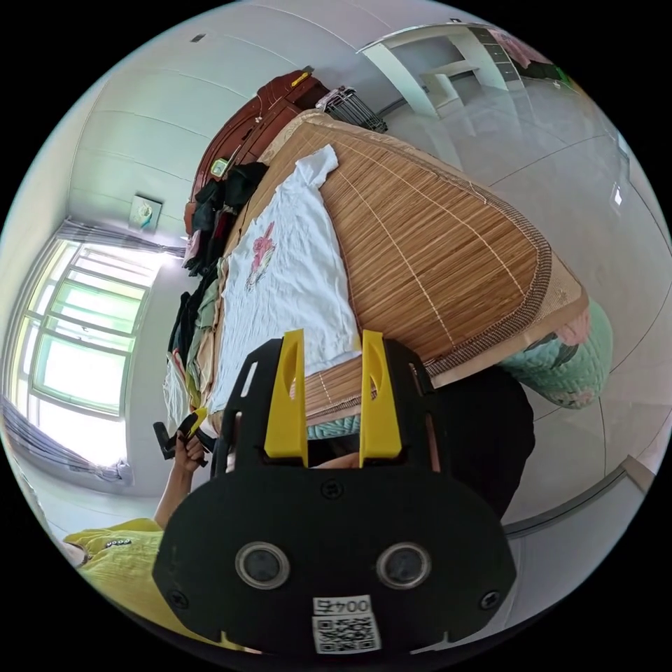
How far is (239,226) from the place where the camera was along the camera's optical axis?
1.037 m

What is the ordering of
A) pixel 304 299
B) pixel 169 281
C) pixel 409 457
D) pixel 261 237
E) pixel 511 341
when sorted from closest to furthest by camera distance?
pixel 409 457 → pixel 511 341 → pixel 304 299 → pixel 261 237 → pixel 169 281

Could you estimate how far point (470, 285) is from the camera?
0.132 meters

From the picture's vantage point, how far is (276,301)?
0.405 meters

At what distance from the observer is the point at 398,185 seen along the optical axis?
22.3 cm

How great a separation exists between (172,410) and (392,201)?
1.257 meters

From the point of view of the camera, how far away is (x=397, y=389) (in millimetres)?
80

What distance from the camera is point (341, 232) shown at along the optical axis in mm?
294

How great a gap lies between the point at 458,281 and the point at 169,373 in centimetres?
131.8

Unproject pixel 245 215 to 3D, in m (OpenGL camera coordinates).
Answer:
(-0.597, 0.803, -1.020)

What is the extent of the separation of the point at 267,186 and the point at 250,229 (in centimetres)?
41.2

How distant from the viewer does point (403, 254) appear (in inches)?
7.32

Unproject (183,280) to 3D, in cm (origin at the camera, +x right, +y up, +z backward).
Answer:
(-197.4, 78.1, -196.4)

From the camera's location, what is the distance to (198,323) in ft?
2.709

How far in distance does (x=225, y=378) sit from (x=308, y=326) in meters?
0.430

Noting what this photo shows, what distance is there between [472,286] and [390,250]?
103 millimetres

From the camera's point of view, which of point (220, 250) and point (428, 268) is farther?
point (220, 250)

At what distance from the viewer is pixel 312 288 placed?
29.8cm

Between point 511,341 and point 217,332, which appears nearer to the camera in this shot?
point 511,341

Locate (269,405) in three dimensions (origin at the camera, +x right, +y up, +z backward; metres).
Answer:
(-0.028, -0.026, -0.073)

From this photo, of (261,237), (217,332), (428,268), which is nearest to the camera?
(428,268)

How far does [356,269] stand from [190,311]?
98.9cm

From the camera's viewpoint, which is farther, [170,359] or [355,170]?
[170,359]
